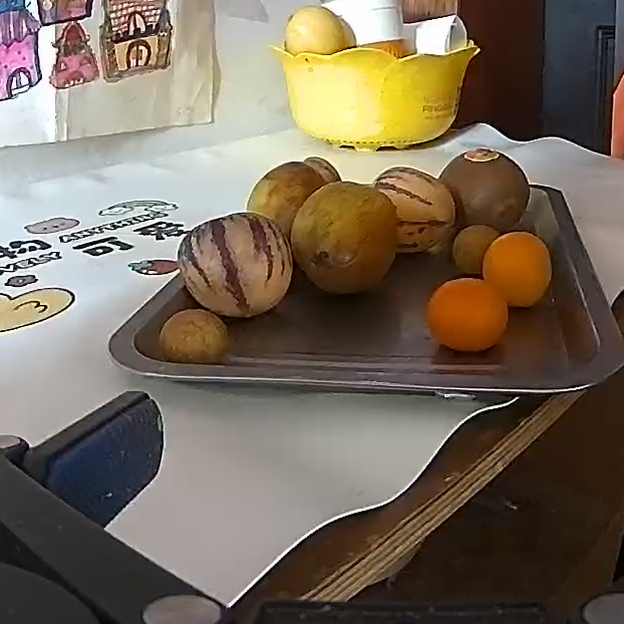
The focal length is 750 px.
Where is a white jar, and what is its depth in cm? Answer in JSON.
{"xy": [371, 9], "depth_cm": 70.8}
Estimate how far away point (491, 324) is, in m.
0.303
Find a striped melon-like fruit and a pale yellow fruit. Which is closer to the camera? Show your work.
Striped melon-like fruit: at (236, 267), depth ~ 32.7 cm
Pale yellow fruit: at (318, 31), depth ~ 67.4 cm
Comparison: 32.7 < 67.4
Answer: striped melon-like fruit
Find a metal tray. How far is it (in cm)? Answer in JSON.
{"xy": [582, 320], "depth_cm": 30.9}
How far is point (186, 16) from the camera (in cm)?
69.5
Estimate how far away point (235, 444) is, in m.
0.244
